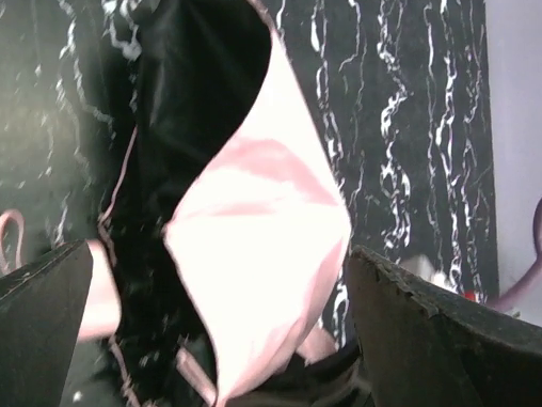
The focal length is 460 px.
Relative to the end effector, the pink fabric at (257,231) falls on the right.
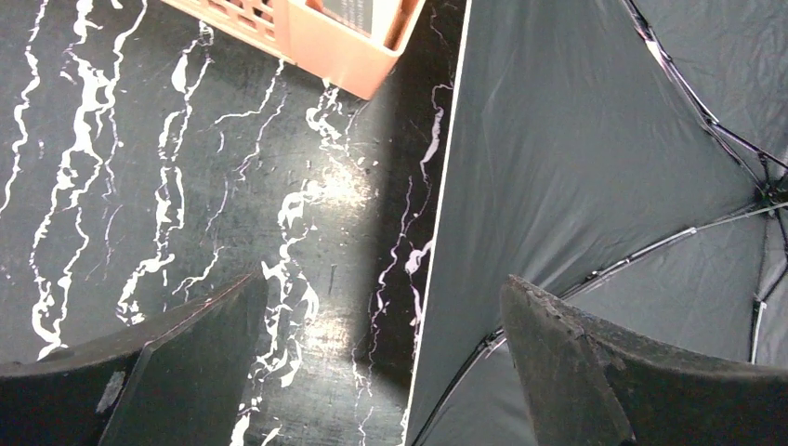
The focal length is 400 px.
Relative to the end effector, the umbrella at (614,195) falls on the right.
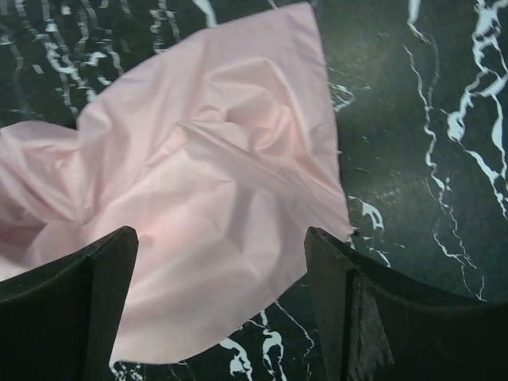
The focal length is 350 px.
Relative to the end effector, the pink fabric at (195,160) falls on the left.
